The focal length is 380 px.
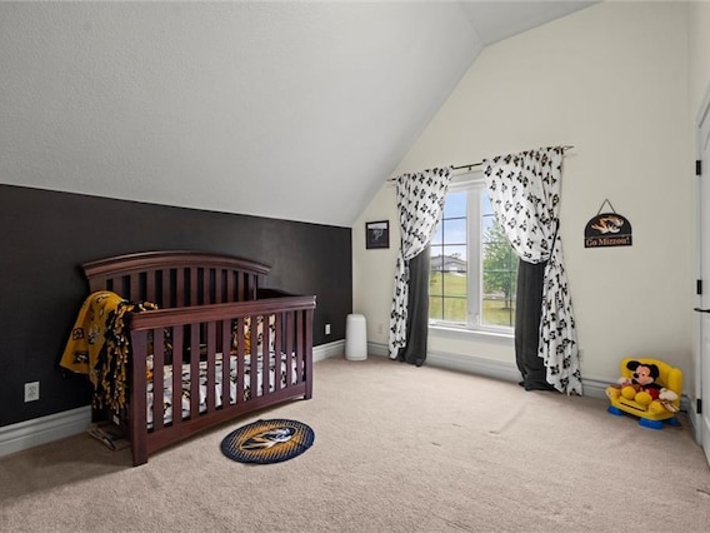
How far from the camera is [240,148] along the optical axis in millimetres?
2854

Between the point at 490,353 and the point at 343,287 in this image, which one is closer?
the point at 490,353

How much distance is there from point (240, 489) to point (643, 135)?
3512 mm

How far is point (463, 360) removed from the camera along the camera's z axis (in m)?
3.81

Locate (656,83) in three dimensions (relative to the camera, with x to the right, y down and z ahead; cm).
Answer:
(217, -132, 281)

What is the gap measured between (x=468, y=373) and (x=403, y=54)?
9.53ft

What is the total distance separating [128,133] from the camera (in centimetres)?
229

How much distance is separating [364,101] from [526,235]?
179 cm

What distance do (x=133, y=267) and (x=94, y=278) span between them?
0.25 metres

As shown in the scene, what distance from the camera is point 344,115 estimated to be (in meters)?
3.19

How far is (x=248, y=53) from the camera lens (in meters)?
2.31

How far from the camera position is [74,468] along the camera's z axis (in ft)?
6.42

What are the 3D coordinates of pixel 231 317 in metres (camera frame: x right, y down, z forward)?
(-0.82, 0.34, 2.50)

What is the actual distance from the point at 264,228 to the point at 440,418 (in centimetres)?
230

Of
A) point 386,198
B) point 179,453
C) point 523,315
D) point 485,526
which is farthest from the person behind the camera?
point 386,198

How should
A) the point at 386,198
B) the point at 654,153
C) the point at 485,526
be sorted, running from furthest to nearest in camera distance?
the point at 386,198 → the point at 654,153 → the point at 485,526

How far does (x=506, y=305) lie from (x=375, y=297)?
1.46 metres

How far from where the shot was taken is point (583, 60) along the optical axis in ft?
10.3

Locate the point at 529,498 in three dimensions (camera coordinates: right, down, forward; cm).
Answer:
(80, 106, 177)

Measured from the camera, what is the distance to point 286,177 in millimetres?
3375

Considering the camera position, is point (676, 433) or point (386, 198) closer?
point (676, 433)

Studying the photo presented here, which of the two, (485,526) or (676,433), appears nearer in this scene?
(485,526)

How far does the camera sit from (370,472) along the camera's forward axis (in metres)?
1.97
